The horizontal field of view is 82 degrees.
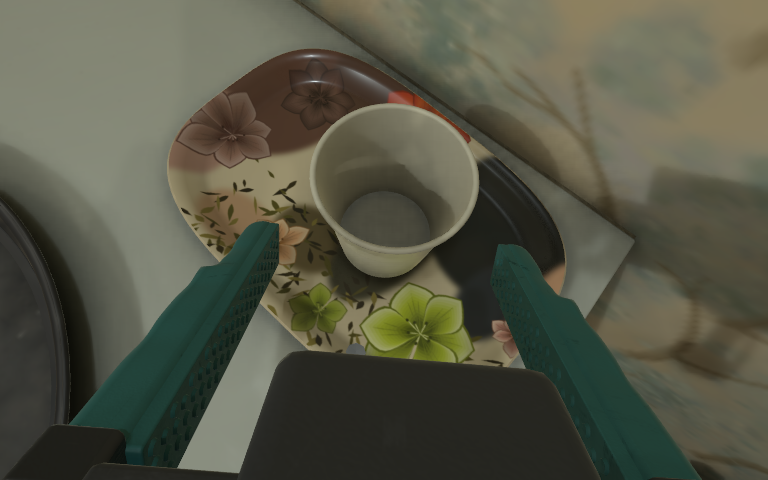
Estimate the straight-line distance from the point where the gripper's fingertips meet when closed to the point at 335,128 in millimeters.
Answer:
67

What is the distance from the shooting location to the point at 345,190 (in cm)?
24.5

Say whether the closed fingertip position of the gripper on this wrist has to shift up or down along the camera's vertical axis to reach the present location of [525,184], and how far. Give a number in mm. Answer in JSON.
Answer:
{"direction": "up", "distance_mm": 38}

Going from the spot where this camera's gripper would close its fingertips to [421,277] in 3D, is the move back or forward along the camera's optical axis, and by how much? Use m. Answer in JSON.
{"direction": "forward", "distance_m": 0.087}

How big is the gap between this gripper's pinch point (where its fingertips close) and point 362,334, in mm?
87

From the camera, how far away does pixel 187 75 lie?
0.298m

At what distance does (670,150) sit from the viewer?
217 mm

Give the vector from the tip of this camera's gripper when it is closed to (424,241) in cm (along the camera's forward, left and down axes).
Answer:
(8.8, -2.2, -0.4)

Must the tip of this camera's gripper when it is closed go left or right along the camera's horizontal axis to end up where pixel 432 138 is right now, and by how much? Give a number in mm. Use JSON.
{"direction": "right", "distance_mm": 22}

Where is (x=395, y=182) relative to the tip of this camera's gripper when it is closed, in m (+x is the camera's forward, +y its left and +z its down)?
(0.089, -0.005, -0.038)

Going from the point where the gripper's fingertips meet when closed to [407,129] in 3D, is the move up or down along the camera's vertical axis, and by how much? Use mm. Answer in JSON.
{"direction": "up", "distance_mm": 59}

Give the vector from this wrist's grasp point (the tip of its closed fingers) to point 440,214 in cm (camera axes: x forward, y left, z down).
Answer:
(7.1, -2.9, -1.9)

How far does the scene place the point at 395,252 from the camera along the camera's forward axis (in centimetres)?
18.0

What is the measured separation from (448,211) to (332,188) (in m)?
0.060

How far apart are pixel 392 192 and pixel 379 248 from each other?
0.093m

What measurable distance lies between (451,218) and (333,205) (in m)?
0.062

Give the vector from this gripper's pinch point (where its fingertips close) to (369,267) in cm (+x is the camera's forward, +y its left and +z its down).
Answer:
(6.3, 0.9, 0.9)

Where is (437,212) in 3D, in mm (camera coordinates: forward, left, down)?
(244, -29, -15)

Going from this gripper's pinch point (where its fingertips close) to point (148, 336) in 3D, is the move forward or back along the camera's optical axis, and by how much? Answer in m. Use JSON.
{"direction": "back", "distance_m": 0.070}

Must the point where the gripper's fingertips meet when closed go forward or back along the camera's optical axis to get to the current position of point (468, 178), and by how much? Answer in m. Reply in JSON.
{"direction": "forward", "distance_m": 0.032}
